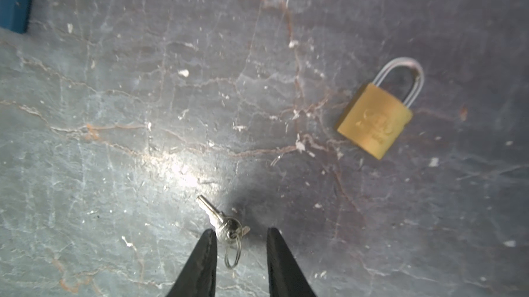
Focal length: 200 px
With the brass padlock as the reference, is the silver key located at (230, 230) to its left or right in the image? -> Left
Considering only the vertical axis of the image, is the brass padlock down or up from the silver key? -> Up
